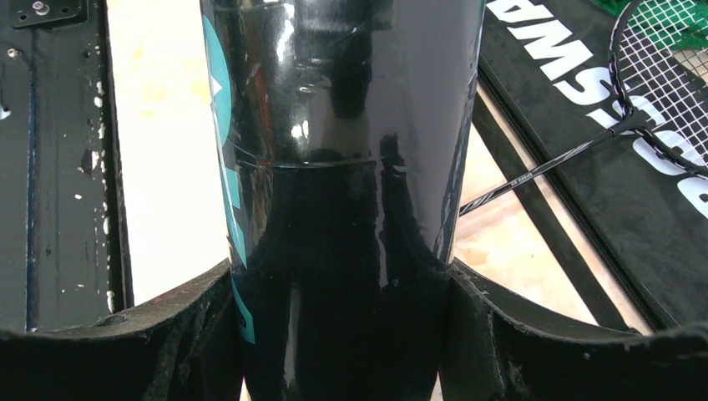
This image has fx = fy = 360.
Q: To crop the zip @ column 654, row 317 out of the photo while keeping the black tube @ column 345, row 74, which edge should you trim from: top or bottom?
A: bottom
Q: If a tape measure were stretched from the black tube @ column 345, row 74 to the zip @ column 654, row 317, which way would it unroll in the image, left or right?
A: right
Q: Dragging a cursor across the photo from the right edge to the left edge, which would it pass first, the racket @ column 659, row 32 or the black tube @ column 345, row 74?
A: the racket
Q: If the gripper needs to retreat from the racket @ column 659, row 32, does it go right or left from the camera's viewpoint?
A: left
